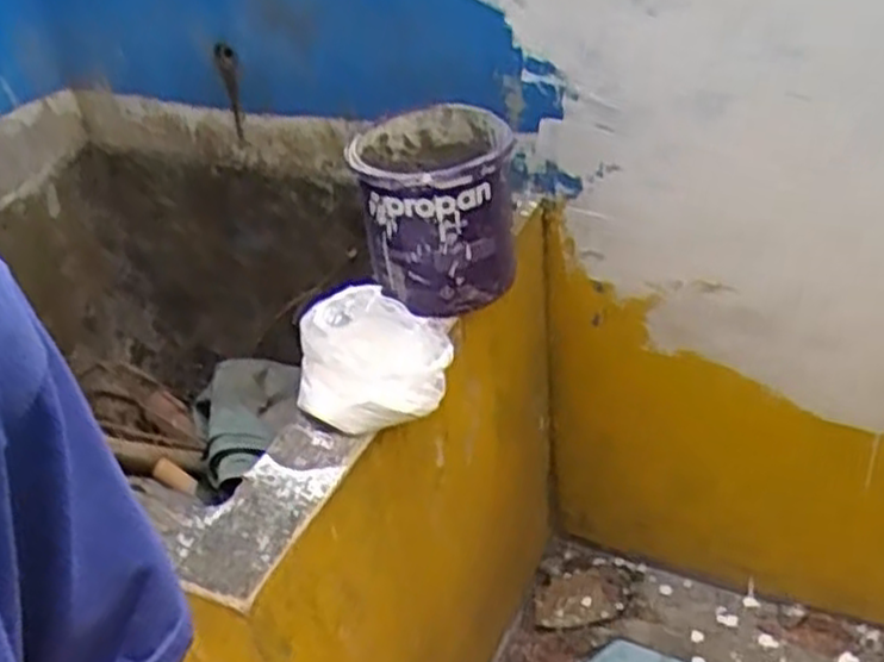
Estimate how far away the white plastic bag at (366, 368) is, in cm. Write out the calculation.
Endpoints: (301, 359), (452, 359)
Real size ≈ 15.6 cm
Apparent size = 452 - 301 = 151 px
Focal length ≈ 910 px
Distance from the camera = focal length * real size / apparent size = 910 * 15.6 / 151 = 94.0 cm
